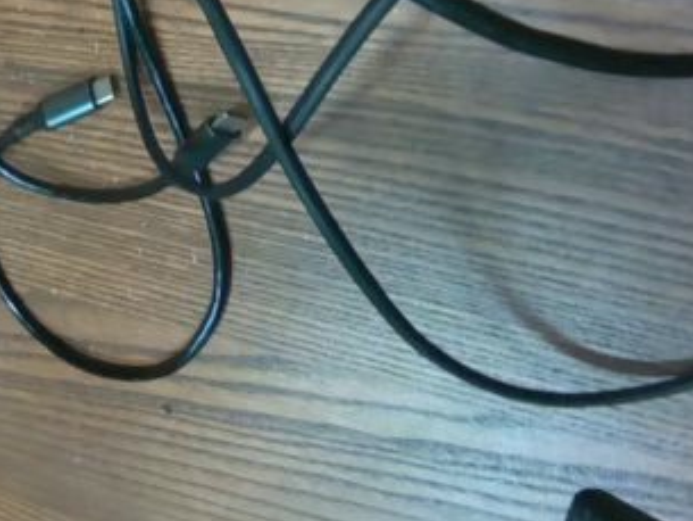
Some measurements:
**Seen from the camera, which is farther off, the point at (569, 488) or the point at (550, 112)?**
the point at (569, 488)

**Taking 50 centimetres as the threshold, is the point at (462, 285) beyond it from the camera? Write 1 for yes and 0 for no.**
0

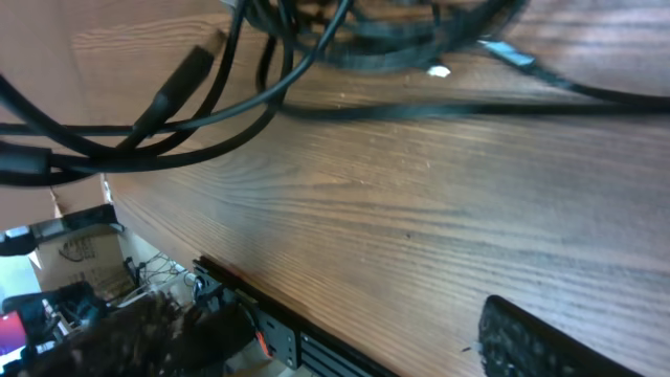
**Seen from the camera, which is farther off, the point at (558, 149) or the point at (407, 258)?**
the point at (407, 258)

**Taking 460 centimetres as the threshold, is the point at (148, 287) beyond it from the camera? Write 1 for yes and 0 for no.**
0

